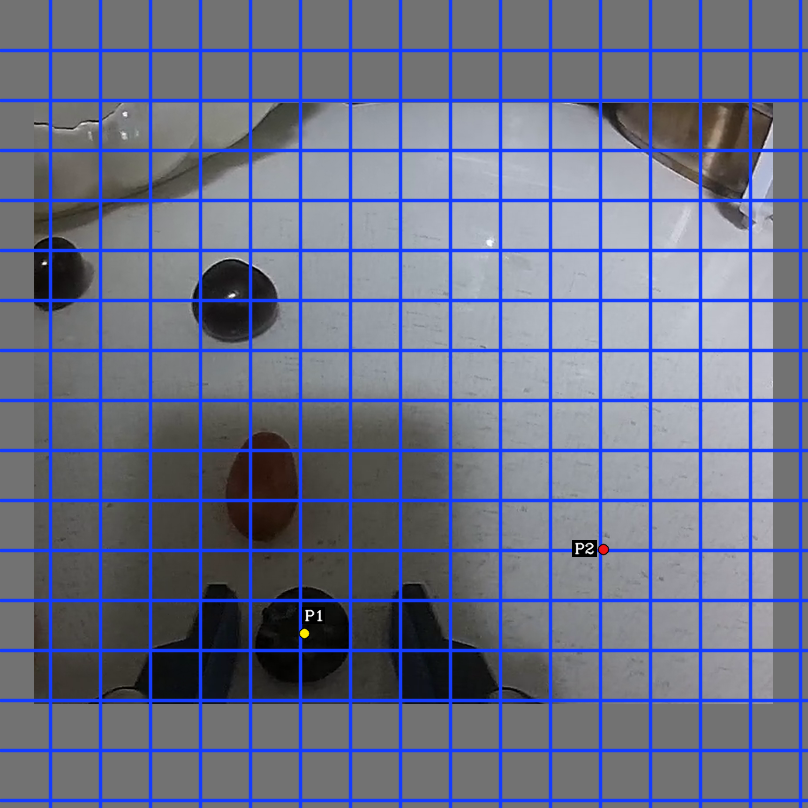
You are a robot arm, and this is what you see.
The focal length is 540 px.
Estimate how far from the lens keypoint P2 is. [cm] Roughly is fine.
Around 15 cm

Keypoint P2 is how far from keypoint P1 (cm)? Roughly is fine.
Around 9 cm

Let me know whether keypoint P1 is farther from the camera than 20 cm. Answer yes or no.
No

